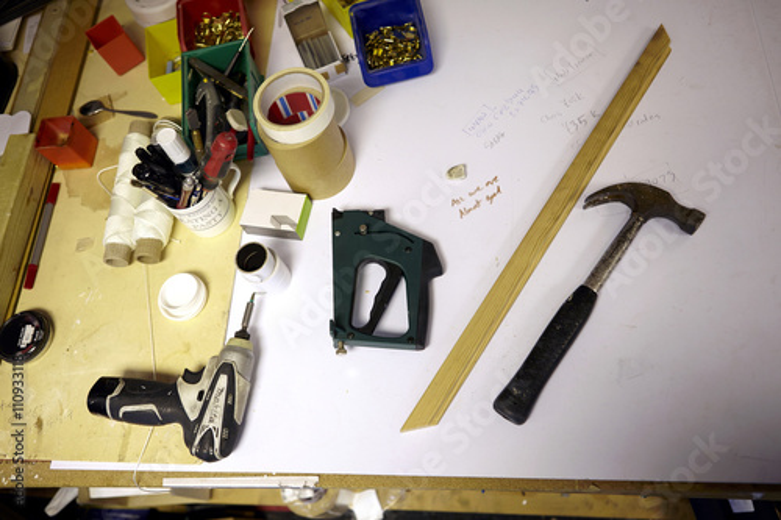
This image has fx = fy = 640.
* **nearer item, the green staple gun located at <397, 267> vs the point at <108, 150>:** The green staple gun located at <397, 267>.
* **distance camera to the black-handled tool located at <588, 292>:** 75.5 centimeters.
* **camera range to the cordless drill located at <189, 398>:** 76.0 centimeters.
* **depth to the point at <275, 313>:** 82.6 centimeters.
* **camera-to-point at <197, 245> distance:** 87.9 centimeters.
